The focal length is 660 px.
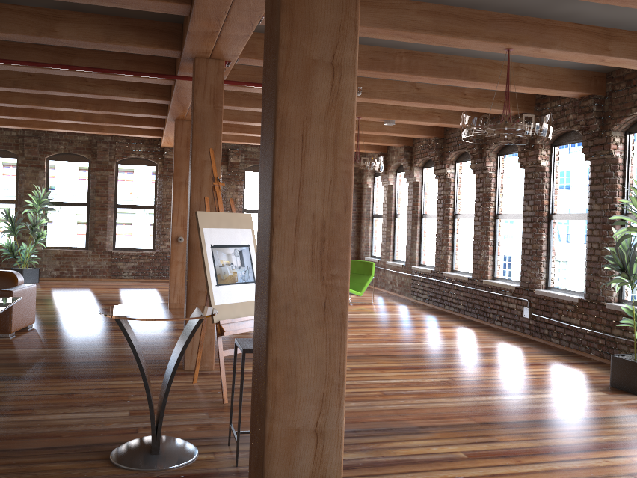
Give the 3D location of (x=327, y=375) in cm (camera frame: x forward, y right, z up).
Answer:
(235, 3, -48)

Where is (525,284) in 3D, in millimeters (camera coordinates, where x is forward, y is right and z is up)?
(9319, 2928, -646)

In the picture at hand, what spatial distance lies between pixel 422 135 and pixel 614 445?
789cm

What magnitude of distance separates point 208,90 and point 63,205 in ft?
32.0

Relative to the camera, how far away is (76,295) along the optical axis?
12337 mm

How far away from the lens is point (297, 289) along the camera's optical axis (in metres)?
2.31

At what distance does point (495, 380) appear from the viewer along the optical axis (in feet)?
21.6

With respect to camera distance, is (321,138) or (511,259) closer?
(321,138)

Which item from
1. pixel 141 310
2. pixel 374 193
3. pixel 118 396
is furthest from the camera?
pixel 374 193

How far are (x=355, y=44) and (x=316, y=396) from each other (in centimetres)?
125

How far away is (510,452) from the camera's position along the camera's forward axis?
4484 mm

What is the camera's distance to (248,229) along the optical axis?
6107 mm

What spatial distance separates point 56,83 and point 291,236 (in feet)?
25.4

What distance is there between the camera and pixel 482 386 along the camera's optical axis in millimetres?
6314

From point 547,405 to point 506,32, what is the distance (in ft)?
10.7

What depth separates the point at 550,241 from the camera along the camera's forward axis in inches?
356

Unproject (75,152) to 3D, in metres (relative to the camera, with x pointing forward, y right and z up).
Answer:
(14.91, -5.42, 1.92)

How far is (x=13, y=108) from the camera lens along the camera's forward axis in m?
11.5

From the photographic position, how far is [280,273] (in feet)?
7.51

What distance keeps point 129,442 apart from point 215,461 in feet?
1.87

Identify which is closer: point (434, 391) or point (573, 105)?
point (434, 391)

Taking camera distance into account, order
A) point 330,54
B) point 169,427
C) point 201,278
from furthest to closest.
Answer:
point 201,278 > point 169,427 > point 330,54

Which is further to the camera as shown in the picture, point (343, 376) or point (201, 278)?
point (201, 278)
